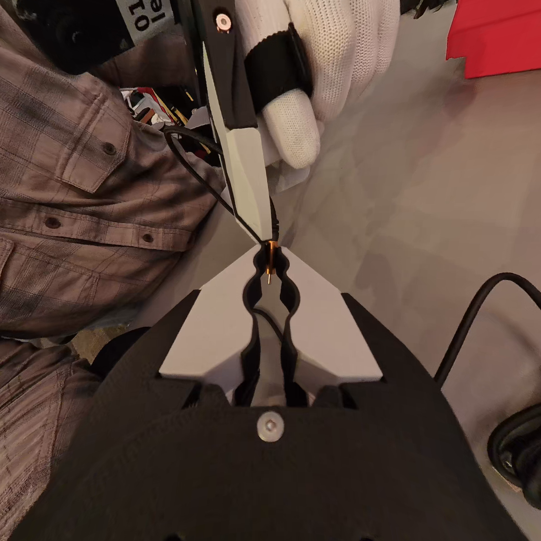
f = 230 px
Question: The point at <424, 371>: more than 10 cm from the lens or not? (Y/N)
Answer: N

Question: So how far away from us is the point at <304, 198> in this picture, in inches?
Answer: 12.0 in

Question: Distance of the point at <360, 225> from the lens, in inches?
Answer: 9.5 in

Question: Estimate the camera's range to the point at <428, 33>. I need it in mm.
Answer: 354 mm

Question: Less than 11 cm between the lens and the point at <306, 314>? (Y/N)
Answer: Y

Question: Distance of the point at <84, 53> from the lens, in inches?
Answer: 5.1 in

